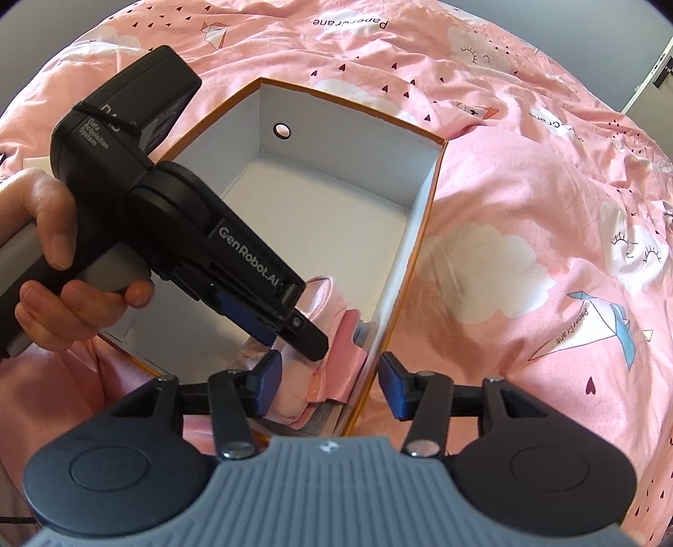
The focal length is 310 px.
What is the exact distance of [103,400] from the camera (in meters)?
0.22

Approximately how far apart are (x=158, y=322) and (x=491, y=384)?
0.29 meters

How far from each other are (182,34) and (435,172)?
599 mm

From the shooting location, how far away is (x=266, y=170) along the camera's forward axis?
0.38 m

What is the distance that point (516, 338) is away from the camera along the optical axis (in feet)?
0.76

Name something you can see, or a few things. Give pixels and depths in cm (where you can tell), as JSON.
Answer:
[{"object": "pink patterned duvet", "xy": [526, 211], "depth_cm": 30.1}, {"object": "box", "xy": [337, 185], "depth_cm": 37.9}, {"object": "pouch", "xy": [333, 309]}]

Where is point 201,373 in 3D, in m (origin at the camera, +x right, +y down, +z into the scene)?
(-0.115, 0.081, 0.260)

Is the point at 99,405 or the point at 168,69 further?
the point at 99,405

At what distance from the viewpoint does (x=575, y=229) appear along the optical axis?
32.5 cm

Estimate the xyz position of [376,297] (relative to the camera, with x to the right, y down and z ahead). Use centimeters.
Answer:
(4.7, 1.5, 32.0)

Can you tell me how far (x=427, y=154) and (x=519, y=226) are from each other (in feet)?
0.41

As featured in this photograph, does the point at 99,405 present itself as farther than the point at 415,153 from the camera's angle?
No

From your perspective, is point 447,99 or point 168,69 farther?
point 447,99

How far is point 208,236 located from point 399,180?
0.929 ft

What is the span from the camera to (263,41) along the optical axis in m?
0.47

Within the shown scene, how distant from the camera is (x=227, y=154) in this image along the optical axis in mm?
320

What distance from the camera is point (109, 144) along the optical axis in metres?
0.10

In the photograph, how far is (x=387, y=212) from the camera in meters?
0.37
